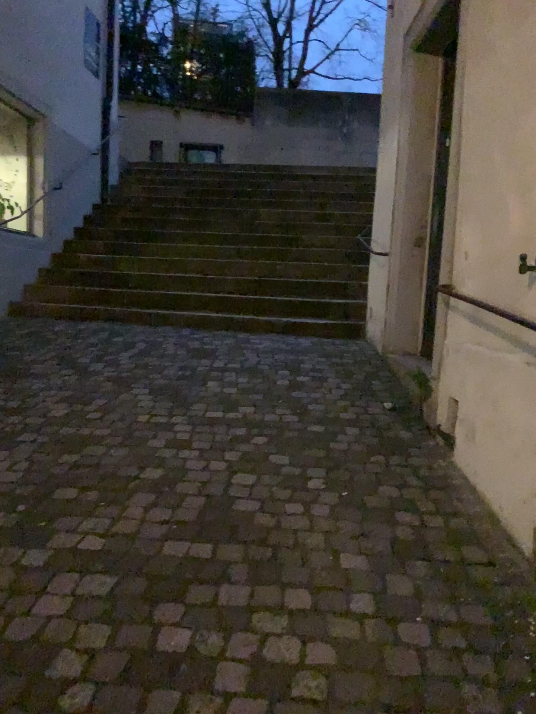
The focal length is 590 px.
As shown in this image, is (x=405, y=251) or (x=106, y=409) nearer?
(x=106, y=409)

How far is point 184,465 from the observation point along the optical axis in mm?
2592

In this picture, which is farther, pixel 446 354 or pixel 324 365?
pixel 324 365

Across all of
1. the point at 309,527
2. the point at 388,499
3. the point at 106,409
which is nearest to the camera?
the point at 309,527

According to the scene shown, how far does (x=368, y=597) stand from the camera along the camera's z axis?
5.76ft

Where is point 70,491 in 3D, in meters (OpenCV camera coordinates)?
(-0.78, 0.56, 2.33)

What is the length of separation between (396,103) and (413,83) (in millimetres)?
249

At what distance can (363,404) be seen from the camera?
11.3ft

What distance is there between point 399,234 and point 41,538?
10.1 feet

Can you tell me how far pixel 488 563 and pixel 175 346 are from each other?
306 cm

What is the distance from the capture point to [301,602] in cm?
173

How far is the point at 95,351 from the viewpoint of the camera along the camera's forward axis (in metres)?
4.32

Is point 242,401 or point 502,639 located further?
point 242,401

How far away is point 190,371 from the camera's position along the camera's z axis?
3943 millimetres

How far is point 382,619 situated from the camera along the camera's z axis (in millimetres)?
1661

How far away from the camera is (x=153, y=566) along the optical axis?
6.15ft

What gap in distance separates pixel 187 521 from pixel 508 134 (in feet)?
6.30

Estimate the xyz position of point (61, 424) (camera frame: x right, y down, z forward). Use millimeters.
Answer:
(-1044, 380, 3006)

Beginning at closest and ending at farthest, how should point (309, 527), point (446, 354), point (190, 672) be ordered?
point (190, 672) < point (309, 527) < point (446, 354)

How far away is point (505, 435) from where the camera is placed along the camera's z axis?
86.1 inches

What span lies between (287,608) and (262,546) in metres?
0.32

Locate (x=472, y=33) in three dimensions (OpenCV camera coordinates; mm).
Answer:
(918, -1415, 2650)

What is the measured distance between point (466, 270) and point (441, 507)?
107 centimetres
